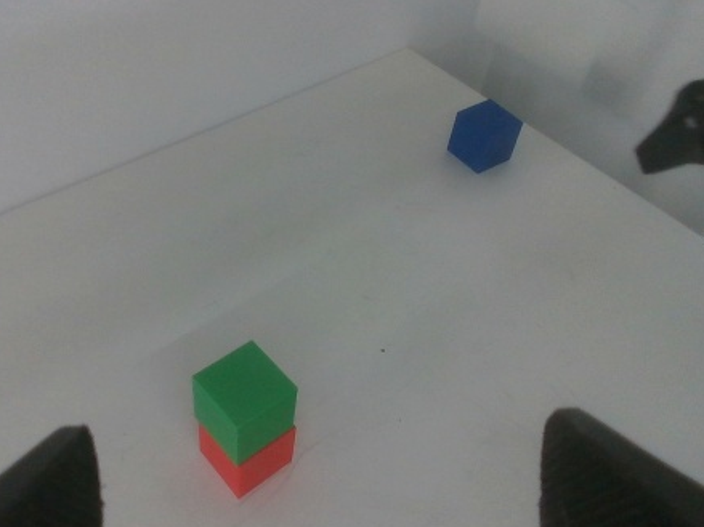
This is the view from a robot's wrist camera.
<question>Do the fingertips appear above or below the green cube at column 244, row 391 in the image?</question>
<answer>Below.</answer>
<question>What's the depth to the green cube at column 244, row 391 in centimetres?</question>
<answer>47.0 centimetres.</answer>
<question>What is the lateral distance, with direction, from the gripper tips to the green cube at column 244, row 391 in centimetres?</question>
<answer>Left 4.1 centimetres.</answer>
